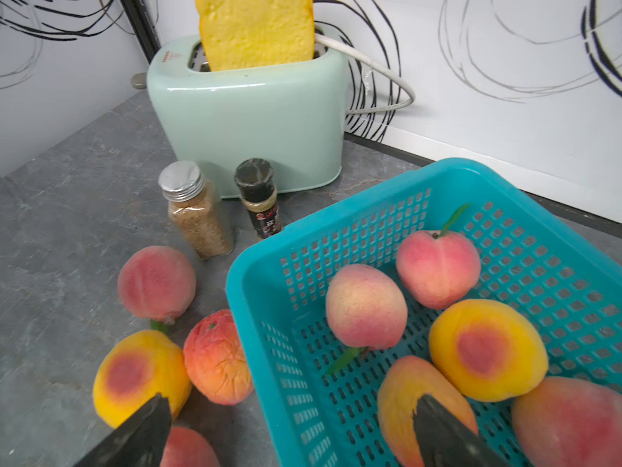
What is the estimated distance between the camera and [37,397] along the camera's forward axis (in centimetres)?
24.6

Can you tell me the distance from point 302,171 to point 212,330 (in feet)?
0.692

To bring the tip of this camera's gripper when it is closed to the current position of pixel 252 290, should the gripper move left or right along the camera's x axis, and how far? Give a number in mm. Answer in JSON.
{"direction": "left", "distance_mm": 43}

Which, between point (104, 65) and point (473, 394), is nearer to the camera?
point (473, 394)

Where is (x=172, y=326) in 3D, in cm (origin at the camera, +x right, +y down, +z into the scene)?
(-15.9, 9.8, 28.5)

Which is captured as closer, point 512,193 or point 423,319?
point 512,193

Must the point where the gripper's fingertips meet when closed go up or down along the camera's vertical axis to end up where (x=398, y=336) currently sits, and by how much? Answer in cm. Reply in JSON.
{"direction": "down", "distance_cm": 3.2}

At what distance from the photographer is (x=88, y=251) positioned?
0.339 m

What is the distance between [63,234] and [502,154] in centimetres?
65.7

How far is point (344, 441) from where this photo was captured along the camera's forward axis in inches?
9.07

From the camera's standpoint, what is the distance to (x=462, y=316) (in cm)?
22.4

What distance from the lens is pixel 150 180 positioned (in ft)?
1.355

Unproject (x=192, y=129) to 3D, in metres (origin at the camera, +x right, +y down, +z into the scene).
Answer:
(-0.136, -0.111, 0.286)

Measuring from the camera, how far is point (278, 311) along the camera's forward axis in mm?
260

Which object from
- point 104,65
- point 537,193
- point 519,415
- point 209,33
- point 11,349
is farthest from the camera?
point 104,65

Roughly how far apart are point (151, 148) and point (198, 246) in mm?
273

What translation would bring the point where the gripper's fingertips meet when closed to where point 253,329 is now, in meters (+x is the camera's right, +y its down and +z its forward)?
(-0.034, 0.012, 0.085)

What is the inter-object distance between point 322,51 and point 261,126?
0.099 m

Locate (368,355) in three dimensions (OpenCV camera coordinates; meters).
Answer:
(0.056, 0.115, 0.268)

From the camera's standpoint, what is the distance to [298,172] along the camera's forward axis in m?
0.343

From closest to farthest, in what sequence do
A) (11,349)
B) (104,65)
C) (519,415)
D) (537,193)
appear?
(519,415)
(11,349)
(537,193)
(104,65)

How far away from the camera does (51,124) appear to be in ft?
1.637

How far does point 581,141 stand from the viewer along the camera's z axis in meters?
0.356

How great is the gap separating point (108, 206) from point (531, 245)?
20.79 inches

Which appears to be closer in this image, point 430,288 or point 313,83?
point 430,288

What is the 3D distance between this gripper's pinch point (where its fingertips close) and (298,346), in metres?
0.187

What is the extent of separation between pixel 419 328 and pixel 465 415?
97mm
